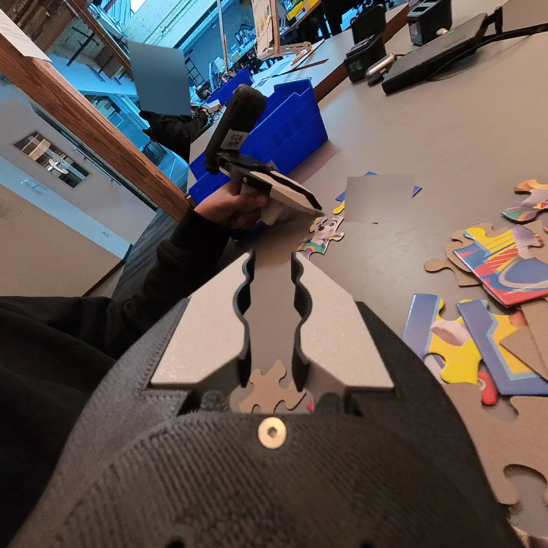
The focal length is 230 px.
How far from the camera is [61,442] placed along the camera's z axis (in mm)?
228

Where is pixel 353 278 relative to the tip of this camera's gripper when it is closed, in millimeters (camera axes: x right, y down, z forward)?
(80, 19, 78)

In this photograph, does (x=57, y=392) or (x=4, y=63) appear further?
(x=4, y=63)

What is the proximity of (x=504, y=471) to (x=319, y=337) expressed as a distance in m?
0.130

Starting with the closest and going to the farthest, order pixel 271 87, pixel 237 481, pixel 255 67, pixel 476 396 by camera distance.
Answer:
1. pixel 237 481
2. pixel 476 396
3. pixel 271 87
4. pixel 255 67

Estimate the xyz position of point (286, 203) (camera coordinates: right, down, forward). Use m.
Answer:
(0.016, -0.093, 0.301)

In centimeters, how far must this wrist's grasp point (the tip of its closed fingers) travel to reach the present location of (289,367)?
12.0

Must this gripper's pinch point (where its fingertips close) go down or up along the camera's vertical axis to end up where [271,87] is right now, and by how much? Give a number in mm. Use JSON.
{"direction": "up", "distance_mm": 812}

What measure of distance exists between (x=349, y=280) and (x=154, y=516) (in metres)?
0.219

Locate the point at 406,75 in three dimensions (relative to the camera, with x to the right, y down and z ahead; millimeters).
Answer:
(216, -324, 375)

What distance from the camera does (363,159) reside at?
1.114 ft

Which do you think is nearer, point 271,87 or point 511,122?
point 511,122

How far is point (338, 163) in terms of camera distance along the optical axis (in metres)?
0.376

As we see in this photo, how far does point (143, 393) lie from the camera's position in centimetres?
6.1

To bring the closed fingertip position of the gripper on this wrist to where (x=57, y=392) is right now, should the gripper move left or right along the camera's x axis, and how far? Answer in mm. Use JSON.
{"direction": "left", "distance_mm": 245}

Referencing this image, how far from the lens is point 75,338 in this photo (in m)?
0.315

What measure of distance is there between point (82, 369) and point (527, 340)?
0.436 m

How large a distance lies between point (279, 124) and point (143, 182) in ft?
5.272

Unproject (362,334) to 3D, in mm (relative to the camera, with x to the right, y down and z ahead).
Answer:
(30, 21, 78)

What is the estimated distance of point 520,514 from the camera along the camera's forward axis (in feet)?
0.344

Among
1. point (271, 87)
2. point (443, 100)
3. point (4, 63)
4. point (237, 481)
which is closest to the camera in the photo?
point (237, 481)

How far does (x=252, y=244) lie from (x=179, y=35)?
6.706m

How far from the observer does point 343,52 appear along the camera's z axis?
0.650 m

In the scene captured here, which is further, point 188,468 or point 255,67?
point 255,67

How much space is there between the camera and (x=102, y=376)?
1.000 ft

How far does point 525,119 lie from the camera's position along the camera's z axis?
0.729ft

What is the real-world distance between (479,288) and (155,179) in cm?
191.5
